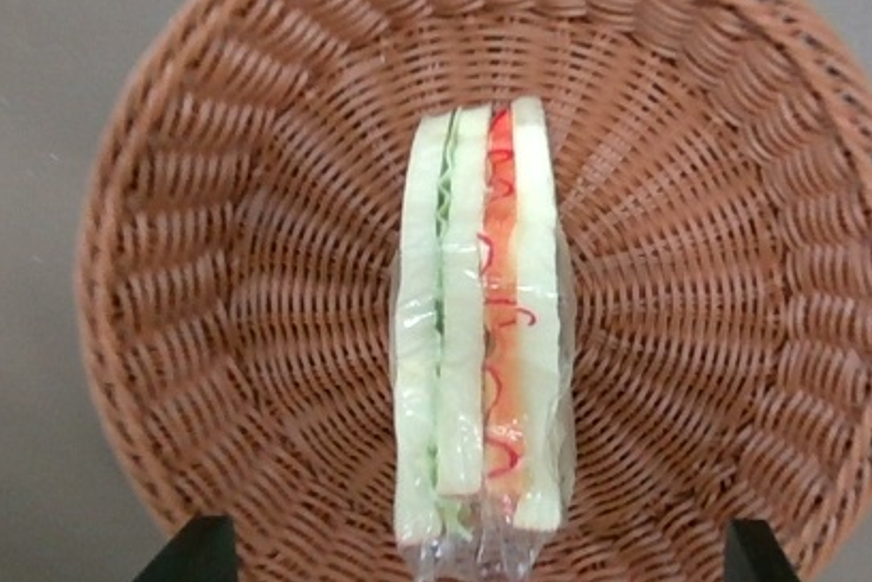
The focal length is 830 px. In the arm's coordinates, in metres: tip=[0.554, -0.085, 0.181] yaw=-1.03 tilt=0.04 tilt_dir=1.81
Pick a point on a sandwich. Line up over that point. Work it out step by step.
Sandwich: at (479, 351)
Spot straight below the gripper: (514, 410)
Offset right in the picture ≈ -0.010 m
Offset up in the picture ≈ 0.016 m
Picture right, in the arm's axes = (cos(yaw), sin(yaw)) = (cos(-1.03), sin(-1.03)) = (0.515, -0.857)
Picture up, in the arm's axes = (-sin(yaw), cos(yaw)) = (0.857, 0.515)
Move = offset right × picture right + offset up × picture up = -0.010 × (0.515, -0.857) + 0.016 × (0.857, 0.515) = (0.009, 0.017) m
Goal = tip + move = (0.554, -0.085) + (0.009, 0.017) = (0.563, -0.068) m
Distance to move = √(0.009² + 0.017²) = 0.019 m
Lined up before the move (within 0.02 m)? 0.019 < 0.02, so yes
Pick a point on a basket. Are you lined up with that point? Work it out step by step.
Basket: at (287, 170)
Spot straight below the gripper: (514, 410)
Offset right in the picture ≈ -0.094 m
Offset up in the picture ≈ 0.066 m
Picture right, in the arm's axes = (cos(yaw), sin(yaw)) = (cos(-1.03), sin(-1.03)) = (0.515, -0.857)
Picture up, in the arm's axes = (-sin(yaw), cos(yaw)) = (0.857, 0.515)
Move = offset right × picture right + offset up × picture up = -0.094 × (0.515, -0.857) + 0.066 × (0.857, 0.515) = (0.008, 0.115) m
Goal = tip + move = (0.554, -0.085) + (0.008, 0.115) = (0.562, 0.030) m
Distance to move = √(0.008² + 0.115²) = 0.115 m
Lined up (within 0.02 m)? 0.115 ≥ 0.02, so no
